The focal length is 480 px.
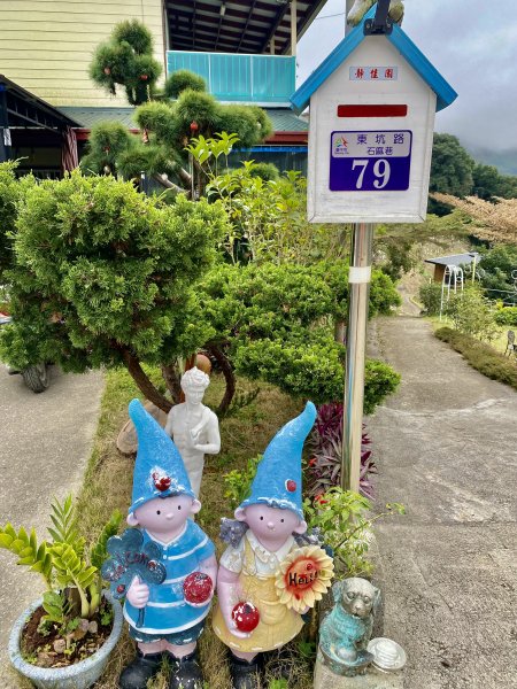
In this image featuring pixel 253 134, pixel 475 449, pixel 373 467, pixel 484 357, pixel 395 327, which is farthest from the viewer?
pixel 395 327

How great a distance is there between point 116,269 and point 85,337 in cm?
45

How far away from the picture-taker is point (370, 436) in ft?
16.6

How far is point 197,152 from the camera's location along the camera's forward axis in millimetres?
4488

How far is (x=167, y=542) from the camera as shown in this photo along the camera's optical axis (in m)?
2.10

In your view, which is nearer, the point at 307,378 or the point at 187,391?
the point at 187,391

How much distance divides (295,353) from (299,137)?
8519 mm

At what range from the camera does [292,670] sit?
2.26 meters

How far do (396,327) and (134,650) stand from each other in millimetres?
9562

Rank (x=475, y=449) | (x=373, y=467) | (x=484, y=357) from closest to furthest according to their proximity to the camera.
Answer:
1. (x=373, y=467)
2. (x=475, y=449)
3. (x=484, y=357)

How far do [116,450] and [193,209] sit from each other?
269 cm

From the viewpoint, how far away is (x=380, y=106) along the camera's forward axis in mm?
2076

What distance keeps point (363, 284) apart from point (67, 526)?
6.42 feet

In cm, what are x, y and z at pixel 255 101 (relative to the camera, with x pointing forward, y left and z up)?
(1106, 7, 557)

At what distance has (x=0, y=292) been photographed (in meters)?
3.28

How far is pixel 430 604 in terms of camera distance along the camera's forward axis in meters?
2.76

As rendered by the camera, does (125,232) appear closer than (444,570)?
Yes

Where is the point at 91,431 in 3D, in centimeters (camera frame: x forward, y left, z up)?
(507, 175, -91)

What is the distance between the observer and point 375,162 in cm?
212

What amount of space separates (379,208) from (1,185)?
2006 mm

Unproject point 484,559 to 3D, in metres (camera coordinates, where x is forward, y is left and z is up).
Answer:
(3.16, -1.48, -1.41)

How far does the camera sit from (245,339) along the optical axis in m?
3.54
